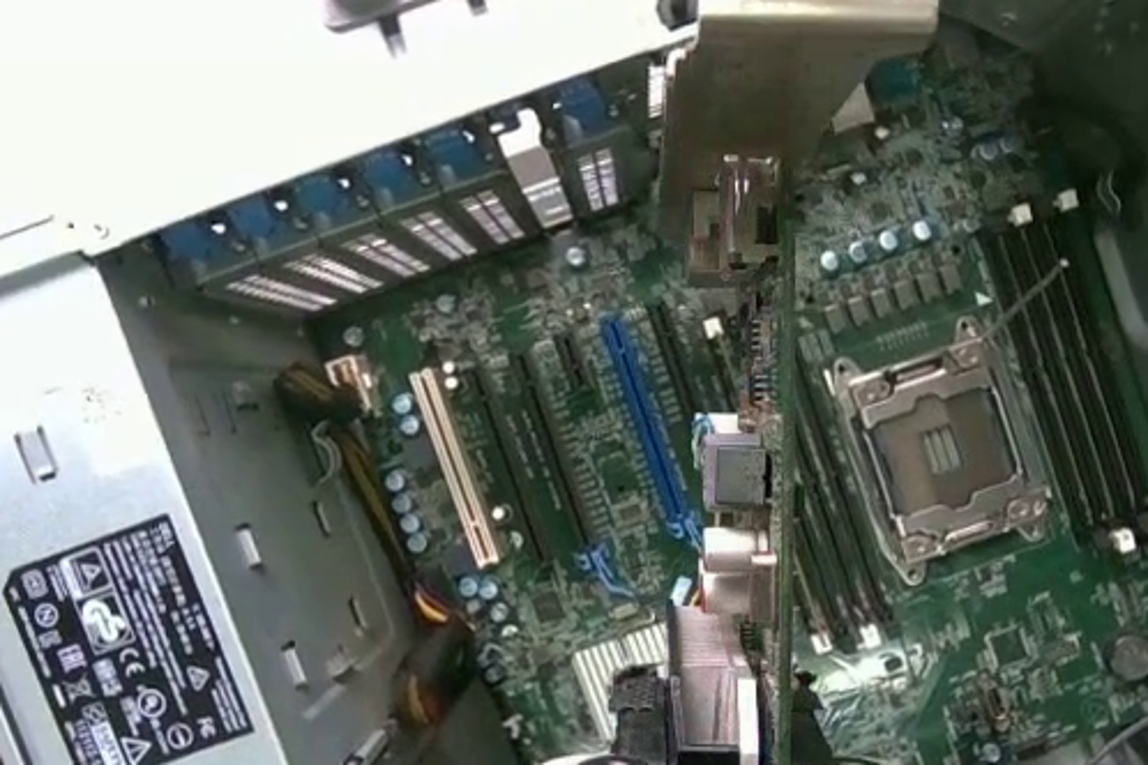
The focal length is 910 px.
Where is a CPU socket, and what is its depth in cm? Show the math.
Pixel: (943, 448)
Opposite edges: (913, 359), (974, 543)
Apparent size = sqrt((974 - 913)**2 + (543 - 359)**2) = 194 px
Real size ~ 8.3 cm
Distance from the camera = focal length * real size / apparent size = 910 * 8.3 / 194 = 38.9 cm
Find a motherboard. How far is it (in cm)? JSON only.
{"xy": [983, 616], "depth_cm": 39.6}
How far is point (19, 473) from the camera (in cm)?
24.4
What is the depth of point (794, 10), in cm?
8.6
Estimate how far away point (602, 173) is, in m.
0.33
